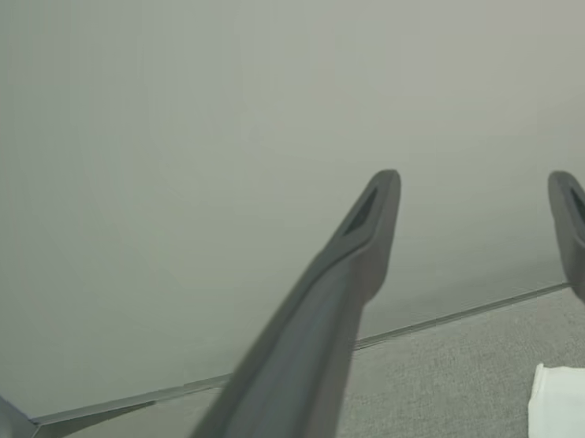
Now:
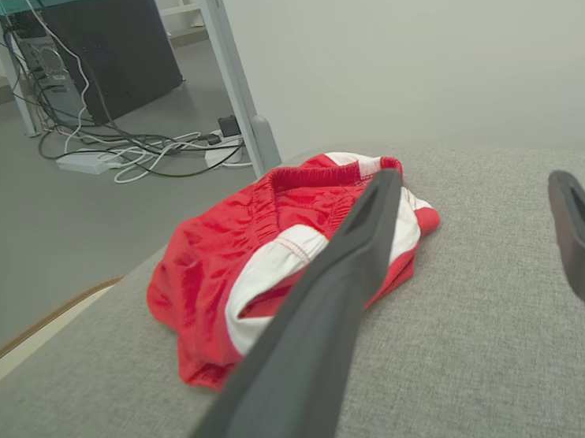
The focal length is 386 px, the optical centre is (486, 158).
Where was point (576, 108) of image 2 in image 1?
[402, 209]
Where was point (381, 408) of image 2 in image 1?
out of view
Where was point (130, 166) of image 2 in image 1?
out of view
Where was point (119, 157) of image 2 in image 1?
out of view
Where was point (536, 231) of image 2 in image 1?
out of view
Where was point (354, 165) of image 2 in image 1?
out of view
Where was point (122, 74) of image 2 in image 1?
out of view
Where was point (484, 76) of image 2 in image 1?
[268, 205]
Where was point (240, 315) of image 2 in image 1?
out of view
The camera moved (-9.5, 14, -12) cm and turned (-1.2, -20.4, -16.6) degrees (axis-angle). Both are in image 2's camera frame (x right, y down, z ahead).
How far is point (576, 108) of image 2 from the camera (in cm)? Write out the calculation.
Match in image 1: (402, 209)
Lens distortion: small
Corrected for the turn = (402, 209) rotated by (1.2, 20.4, 16.6) degrees = (530, 194)
Disparity in y = 194 − 108 = 86 px
Pixels from centre = 194 − 158 = 36 px
Depth = (focal length × move down − pixels from centre × move ahead) ÷ disparity = (386 × 14 − 36 × (-12)) ÷ 86 = (5404 − (-432)) ÷ 86 = 5836 ÷ 86 = 67.9 cm
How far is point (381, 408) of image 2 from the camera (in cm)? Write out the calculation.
Match in image 1: out of view, so can't triangulate
Estimated depth ≈ 17.8 cm
